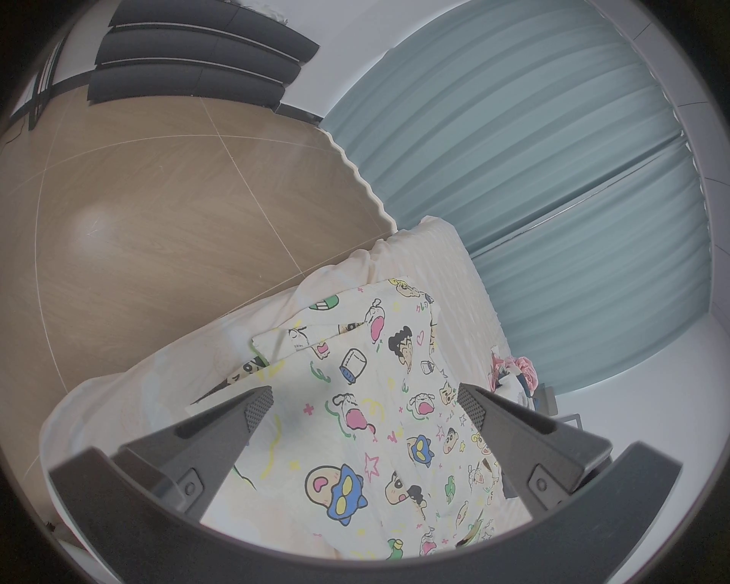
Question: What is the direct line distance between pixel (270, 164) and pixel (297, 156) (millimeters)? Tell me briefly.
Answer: Best guess: 267 mm.

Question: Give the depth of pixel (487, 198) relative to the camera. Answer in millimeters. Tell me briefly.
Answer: Close to 1112 mm.

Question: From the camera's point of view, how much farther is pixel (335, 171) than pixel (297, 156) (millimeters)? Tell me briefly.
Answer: About 240 mm.

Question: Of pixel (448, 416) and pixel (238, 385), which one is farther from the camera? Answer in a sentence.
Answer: Pixel (448, 416), it's more distant.

